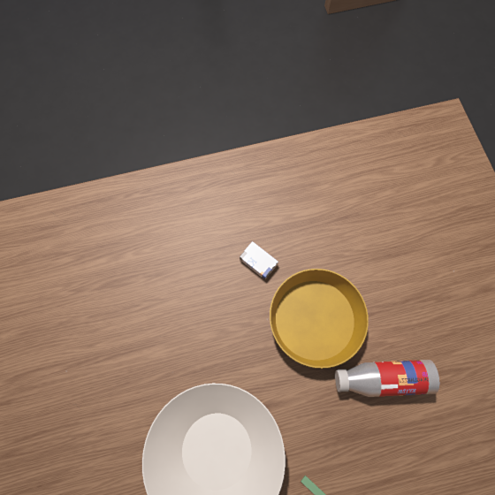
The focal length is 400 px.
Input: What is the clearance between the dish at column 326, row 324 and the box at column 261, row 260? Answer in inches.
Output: 1.2
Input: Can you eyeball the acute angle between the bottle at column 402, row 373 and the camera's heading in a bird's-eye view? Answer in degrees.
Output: 88
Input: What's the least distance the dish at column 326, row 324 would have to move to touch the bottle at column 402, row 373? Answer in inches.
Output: 0.4
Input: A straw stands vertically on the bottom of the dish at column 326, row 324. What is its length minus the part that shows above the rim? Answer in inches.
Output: 1.5
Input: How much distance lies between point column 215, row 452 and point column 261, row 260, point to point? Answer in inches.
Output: 11.4
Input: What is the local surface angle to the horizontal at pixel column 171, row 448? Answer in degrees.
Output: 51
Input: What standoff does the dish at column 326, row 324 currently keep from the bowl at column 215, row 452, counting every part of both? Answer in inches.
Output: 3.0
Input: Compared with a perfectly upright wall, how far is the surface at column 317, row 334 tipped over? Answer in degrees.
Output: 90
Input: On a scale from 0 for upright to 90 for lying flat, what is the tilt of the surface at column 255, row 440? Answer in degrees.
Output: 40
